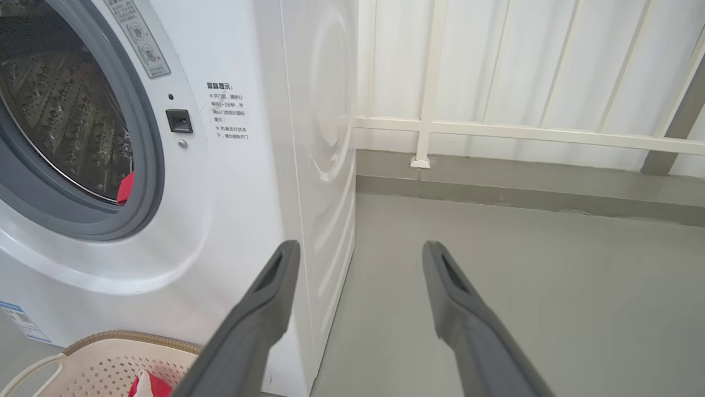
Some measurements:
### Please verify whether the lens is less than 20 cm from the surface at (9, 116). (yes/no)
no

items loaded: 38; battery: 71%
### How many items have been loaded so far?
So far, 38 items have been loaded.

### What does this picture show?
It shows a gripper's two dark fingers in front of an open white washing machine, with a laundry basket on the floor nearby.

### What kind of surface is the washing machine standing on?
A smooth grey floor

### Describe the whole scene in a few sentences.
A white front-loading washing machine stands on the left with its drum opening exposed and a bit of red fabric at the edge of the drum. Below it is a light-coloured basket holding something red and white. To the right is a bare grey floor with a low ledge and a cream-white railing behind it, and two dark gripper fingers reach in from the bottom.

